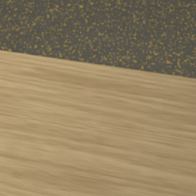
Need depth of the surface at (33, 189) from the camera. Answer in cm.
35.9 centimeters or so.
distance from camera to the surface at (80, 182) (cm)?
Close to 36.0 centimeters.
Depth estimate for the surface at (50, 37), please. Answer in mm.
Looks like 1474 millimeters.
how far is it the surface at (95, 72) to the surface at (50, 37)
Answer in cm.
Somewhere around 109.6 centimeters.
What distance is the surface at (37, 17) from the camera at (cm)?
About 152.8 centimeters from the camera.
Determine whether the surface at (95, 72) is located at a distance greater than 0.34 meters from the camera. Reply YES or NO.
YES
